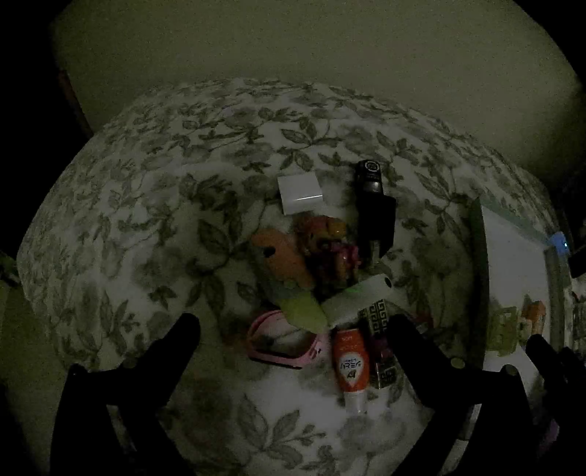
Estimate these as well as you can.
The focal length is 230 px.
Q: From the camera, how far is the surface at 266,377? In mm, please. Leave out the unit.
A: 174
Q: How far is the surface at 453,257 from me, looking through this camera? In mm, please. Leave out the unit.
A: 219
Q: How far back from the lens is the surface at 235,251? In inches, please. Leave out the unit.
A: 9.0
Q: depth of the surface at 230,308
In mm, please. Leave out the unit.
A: 203
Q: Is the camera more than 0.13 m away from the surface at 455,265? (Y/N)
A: Y
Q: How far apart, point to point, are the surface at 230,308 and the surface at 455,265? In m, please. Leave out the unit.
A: 0.256
